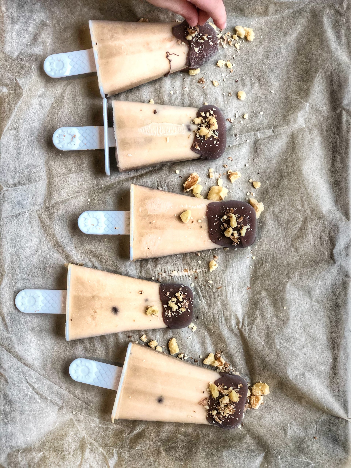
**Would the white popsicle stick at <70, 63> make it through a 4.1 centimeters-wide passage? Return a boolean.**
True

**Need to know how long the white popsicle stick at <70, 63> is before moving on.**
About 3.9 centimeters.

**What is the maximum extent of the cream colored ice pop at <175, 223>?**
About 13.6 centimeters.

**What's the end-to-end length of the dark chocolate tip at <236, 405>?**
About 4.0 centimeters.

